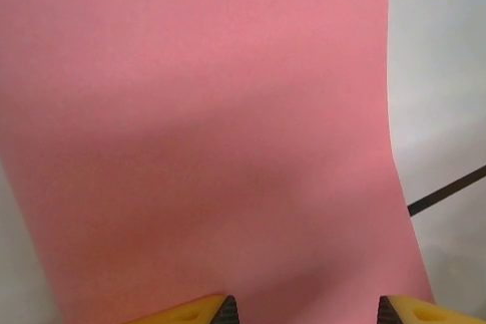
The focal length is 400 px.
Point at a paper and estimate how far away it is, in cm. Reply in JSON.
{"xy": [203, 105], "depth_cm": 9.3}
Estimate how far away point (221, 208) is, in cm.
9.5
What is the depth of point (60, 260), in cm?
7.8
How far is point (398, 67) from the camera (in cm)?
12.4
